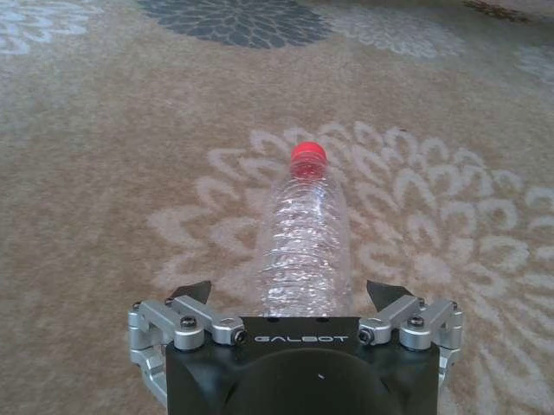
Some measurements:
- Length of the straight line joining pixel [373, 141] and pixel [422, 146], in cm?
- 6.3 cm
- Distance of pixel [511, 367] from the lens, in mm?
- 225 mm
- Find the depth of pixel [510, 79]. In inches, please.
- 24.4 in
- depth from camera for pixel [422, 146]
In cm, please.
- 40.7 cm
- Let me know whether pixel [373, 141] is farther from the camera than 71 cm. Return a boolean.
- false
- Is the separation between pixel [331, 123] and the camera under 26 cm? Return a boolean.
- false
